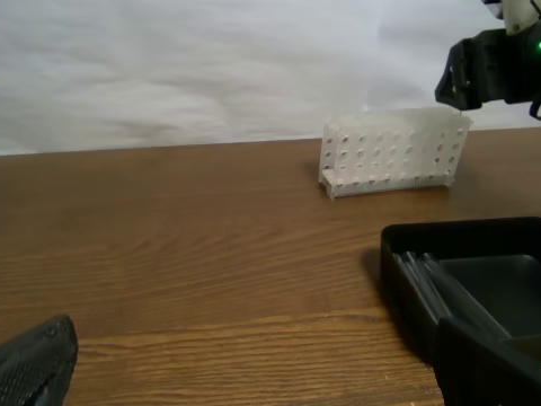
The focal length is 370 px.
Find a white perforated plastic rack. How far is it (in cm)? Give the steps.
Location: (390, 150)
Edges: (320, 158), (463, 142)
Apparent span = sqrt((463 - 320)^2 + (158 - 142)^2) = 144 px
Physical span ≈ 18.8 cm
Distance from the camera = focal length * physical span / apparent span = 370 * 18.8 / 144 = 48.3 cm
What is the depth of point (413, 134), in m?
0.46
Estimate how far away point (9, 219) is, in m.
0.44
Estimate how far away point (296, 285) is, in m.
0.34
